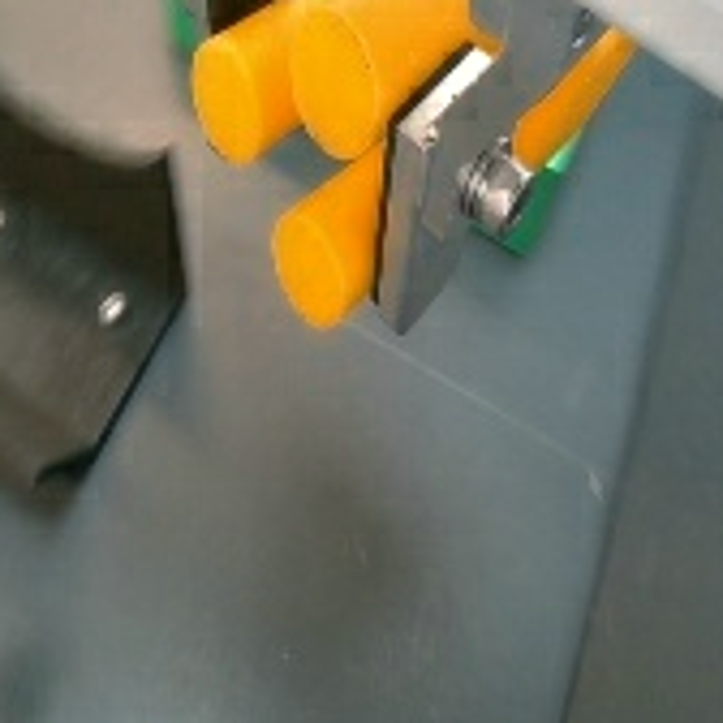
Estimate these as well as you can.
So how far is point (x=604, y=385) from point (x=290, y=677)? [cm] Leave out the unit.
17.8
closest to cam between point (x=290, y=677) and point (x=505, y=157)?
point (x=505, y=157)
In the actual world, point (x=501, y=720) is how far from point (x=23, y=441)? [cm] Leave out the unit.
20.2
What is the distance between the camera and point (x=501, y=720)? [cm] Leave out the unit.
26.4
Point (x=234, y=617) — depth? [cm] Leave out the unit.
26.7
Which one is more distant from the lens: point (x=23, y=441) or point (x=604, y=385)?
point (x=604, y=385)
